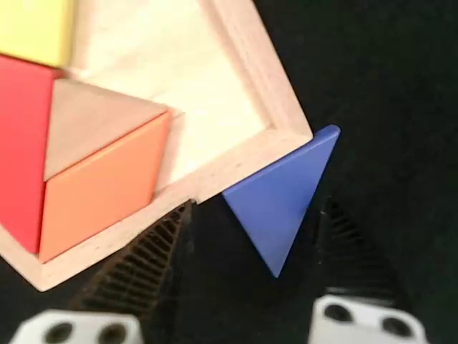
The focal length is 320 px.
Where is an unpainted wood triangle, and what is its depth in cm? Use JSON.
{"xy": [93, 122], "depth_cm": 11.2}
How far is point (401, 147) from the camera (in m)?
0.131
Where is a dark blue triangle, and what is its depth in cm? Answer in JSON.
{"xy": [279, 193], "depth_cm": 12.5}
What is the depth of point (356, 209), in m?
0.140
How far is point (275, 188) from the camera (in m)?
0.125
